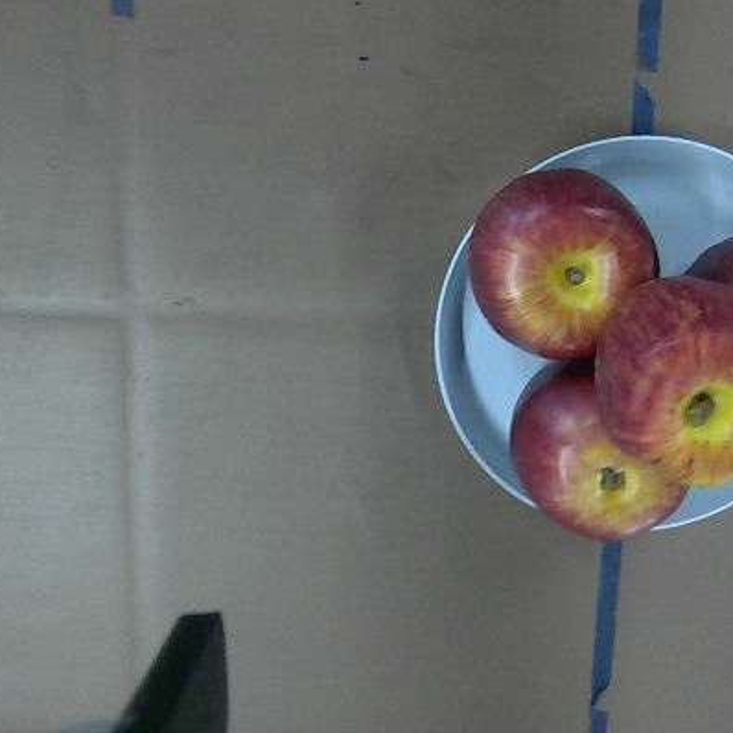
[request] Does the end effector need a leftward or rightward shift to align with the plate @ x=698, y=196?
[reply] right
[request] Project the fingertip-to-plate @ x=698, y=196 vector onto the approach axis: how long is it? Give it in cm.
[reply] 23.4 centimeters
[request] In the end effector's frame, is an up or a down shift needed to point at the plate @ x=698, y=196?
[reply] up
